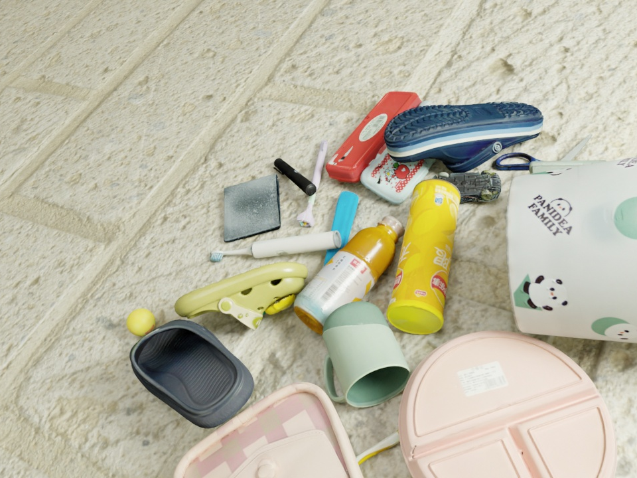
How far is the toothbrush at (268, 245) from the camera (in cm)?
91.7
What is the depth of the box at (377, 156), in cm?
98.2
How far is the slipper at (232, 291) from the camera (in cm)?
84.8
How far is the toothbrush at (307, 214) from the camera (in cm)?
99.8
